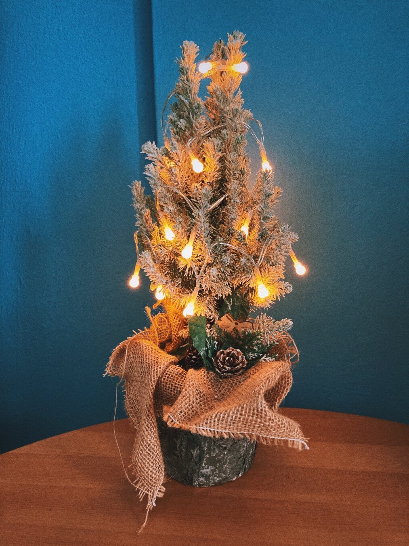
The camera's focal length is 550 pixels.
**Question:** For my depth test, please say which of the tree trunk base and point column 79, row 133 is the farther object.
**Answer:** point column 79, row 133

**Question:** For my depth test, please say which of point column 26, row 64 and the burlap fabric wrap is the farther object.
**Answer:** point column 26, row 64

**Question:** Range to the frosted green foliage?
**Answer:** 22.8in

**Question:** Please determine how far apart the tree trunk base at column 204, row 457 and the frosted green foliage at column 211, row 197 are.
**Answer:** 10.4in

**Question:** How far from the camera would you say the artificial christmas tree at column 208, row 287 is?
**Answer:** 22.6in

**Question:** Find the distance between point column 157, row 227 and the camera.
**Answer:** 23.8in

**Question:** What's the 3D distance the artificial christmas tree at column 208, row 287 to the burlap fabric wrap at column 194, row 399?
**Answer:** 4.5in

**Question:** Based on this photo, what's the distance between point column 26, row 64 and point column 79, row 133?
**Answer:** 4.5in

